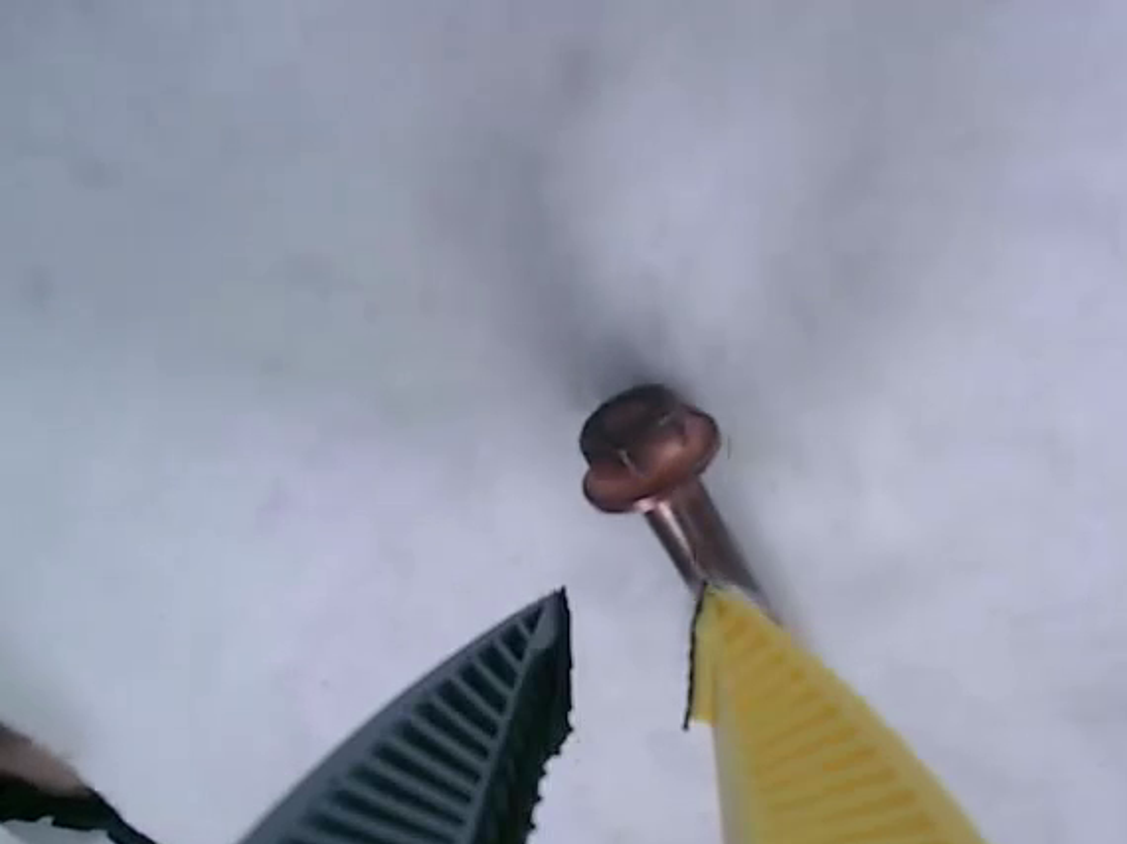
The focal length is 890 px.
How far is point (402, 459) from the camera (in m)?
0.15
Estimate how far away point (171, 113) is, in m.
0.12
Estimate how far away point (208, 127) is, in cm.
12.3
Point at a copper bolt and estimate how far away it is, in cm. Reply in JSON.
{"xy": [647, 445], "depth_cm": 11.9}
